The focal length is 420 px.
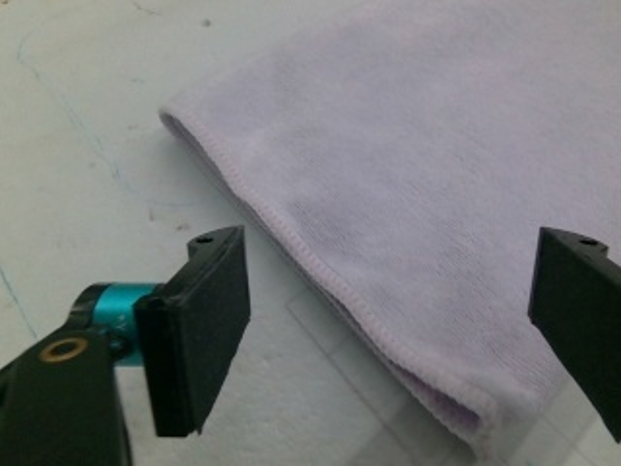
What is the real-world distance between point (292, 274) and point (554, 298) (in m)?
0.093

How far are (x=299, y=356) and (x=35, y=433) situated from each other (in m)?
0.097

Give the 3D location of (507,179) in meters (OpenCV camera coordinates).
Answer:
(0.082, -0.022, 0.169)

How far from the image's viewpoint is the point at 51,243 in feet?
0.564

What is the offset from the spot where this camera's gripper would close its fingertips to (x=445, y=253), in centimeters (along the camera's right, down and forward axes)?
(2.9, 0.0, 3.9)

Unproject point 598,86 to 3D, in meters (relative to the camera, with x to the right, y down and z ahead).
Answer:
(0.146, -0.074, 0.199)

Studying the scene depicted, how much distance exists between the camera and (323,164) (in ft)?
0.566

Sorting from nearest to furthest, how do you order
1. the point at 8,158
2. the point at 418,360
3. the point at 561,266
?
the point at 561,266, the point at 418,360, the point at 8,158

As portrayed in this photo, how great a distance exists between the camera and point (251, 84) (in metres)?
0.192

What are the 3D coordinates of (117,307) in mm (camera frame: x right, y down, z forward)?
(-35, 14, 79)

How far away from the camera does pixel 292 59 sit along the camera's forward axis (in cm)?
19.9

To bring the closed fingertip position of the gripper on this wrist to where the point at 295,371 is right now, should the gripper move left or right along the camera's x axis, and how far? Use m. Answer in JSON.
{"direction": "left", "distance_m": 0.025}

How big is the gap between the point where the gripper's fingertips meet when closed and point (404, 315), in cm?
3.7

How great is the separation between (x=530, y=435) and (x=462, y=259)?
6.1 cm

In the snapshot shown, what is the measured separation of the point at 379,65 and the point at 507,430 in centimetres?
16.3

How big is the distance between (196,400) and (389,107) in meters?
0.153

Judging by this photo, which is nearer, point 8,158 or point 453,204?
point 453,204

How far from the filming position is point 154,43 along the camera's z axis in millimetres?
242

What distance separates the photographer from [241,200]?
6.50 inches

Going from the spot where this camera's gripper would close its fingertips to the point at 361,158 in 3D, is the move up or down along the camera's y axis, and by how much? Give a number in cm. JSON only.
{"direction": "up", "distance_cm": 3.9}

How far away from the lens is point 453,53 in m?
0.207

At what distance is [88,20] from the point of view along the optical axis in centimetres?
25.6

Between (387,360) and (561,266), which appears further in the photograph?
(387,360)

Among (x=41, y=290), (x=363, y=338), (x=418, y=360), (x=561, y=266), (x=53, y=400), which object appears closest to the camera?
(x=53, y=400)

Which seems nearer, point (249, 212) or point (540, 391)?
point (540, 391)

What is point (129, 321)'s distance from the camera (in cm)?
7.8
